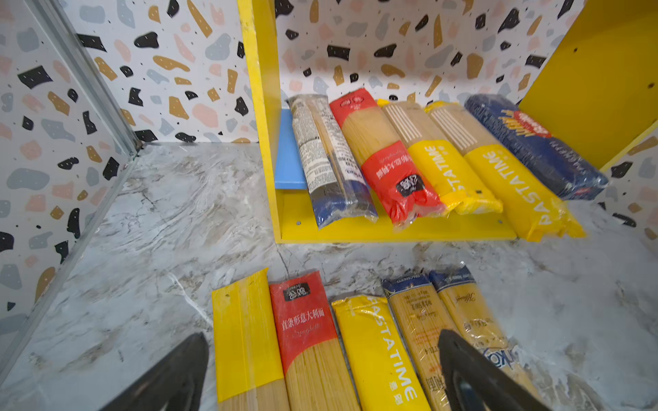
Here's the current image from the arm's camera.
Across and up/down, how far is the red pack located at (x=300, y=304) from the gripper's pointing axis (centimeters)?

You'd move 3.2 centimeters to the left and 16.9 centimeters down.

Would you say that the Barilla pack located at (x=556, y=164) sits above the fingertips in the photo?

Yes.

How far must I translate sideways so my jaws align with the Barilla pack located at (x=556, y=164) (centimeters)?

Looks like 33.9 centimeters to the right.

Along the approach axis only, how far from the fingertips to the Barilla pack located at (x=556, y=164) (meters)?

0.264 meters more.

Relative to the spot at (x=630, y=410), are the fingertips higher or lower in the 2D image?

The fingertips are higher in the 2D image.

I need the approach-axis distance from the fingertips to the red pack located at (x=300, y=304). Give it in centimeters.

Approx. 18.5 centimeters.

